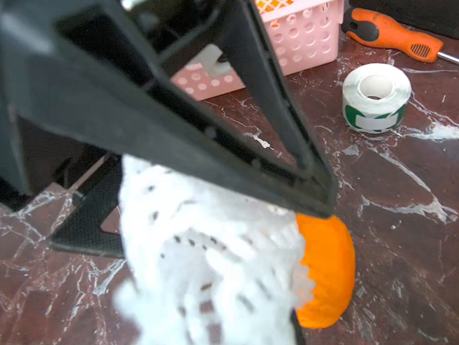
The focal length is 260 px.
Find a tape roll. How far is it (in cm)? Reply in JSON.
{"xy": [376, 85], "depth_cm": 22.8}
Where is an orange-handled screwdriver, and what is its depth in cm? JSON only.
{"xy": [368, 27], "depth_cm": 26.6}
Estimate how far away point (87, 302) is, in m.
0.21
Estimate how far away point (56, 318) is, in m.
0.21
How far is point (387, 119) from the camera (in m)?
0.21
